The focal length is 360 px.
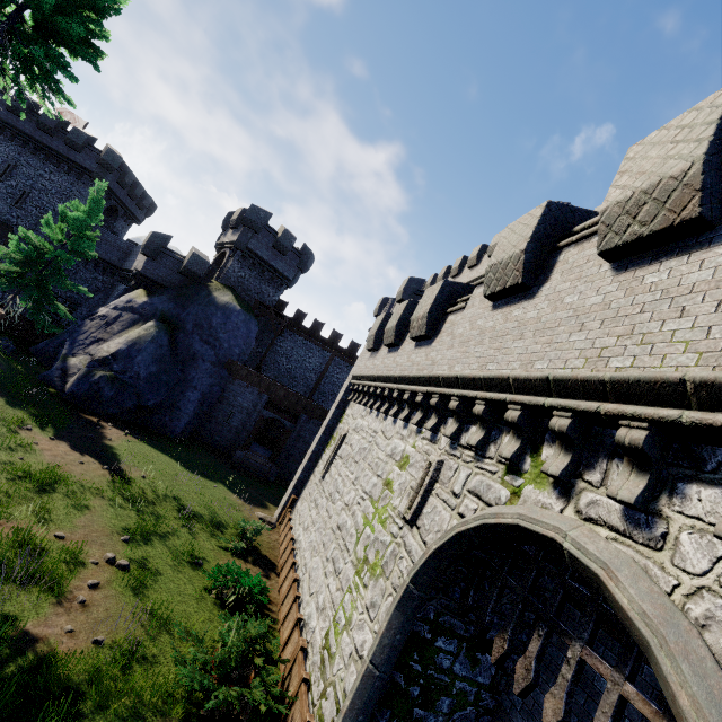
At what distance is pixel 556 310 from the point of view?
19.4 feet

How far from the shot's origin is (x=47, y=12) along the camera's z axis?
13.2m

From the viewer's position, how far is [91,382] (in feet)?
65.7

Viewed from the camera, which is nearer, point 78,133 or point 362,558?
point 362,558

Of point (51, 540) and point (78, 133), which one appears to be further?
point (78, 133)

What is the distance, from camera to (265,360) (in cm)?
3256

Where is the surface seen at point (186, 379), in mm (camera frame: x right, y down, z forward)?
(-11271, 1204, 23344)

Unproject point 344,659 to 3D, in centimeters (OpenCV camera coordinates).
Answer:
(-33, 594, 719)

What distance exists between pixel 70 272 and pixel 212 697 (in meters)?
40.5

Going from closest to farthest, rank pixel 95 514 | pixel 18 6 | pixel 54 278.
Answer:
pixel 95 514
pixel 18 6
pixel 54 278

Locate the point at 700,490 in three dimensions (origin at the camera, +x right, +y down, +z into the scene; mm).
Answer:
(3179, 1211, 3385)

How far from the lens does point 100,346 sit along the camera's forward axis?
21797 mm

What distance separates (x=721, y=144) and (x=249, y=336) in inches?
1033

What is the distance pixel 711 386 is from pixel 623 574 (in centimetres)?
192

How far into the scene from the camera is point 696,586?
3064 millimetres

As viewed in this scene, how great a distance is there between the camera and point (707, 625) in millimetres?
2883

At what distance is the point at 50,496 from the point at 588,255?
15.6 metres

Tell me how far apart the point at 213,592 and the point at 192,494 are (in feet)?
20.6

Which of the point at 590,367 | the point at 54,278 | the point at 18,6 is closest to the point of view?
the point at 590,367

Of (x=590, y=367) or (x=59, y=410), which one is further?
(x=59, y=410)

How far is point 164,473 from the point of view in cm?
1662

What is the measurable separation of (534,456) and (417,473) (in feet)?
11.2

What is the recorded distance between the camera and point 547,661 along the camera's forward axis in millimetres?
6273
